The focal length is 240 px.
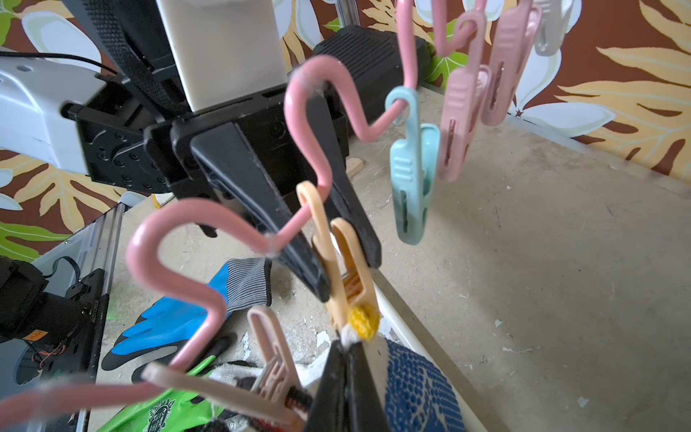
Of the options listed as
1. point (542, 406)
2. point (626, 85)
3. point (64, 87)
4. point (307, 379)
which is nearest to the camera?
point (64, 87)

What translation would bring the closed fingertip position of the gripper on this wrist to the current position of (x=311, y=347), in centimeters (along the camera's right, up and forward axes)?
(-3.8, -9.1, 18.3)

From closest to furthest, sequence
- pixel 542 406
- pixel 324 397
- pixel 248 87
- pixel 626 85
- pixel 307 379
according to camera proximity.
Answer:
pixel 324 397, pixel 248 87, pixel 542 406, pixel 307 379, pixel 626 85

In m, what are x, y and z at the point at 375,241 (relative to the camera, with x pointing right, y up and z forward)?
(0.012, -0.009, 0.091)

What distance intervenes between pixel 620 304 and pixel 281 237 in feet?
1.015

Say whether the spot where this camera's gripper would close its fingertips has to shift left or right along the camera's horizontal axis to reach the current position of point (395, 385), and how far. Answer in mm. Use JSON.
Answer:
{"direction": "right", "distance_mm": 19}

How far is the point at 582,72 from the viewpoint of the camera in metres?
0.299

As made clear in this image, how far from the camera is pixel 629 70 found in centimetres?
26.4

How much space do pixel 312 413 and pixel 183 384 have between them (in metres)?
0.047

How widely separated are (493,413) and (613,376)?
0.097 meters

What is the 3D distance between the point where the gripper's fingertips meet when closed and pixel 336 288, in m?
0.026

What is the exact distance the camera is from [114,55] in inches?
5.53

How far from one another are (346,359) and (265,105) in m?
0.106

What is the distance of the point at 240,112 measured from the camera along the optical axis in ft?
0.370

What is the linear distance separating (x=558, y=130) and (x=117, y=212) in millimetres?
908

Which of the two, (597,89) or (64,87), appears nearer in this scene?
(64,87)

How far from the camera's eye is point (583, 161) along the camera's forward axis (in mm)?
302

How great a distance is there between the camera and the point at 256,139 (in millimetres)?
118

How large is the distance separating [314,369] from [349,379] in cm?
21.1

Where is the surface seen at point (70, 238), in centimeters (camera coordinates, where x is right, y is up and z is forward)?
(-66.4, -5.4, 58.7)

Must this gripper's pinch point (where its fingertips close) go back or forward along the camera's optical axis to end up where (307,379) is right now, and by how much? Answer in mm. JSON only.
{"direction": "forward", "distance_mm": 156}

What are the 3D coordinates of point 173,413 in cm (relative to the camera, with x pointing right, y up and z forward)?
(-19.1, -20.6, 27.0)

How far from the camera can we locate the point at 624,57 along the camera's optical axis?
26.2 centimetres

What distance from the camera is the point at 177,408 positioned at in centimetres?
27.3

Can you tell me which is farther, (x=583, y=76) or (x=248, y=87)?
(x=583, y=76)

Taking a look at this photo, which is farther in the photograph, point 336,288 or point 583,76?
point 583,76

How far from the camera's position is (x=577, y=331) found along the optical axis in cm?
21.6
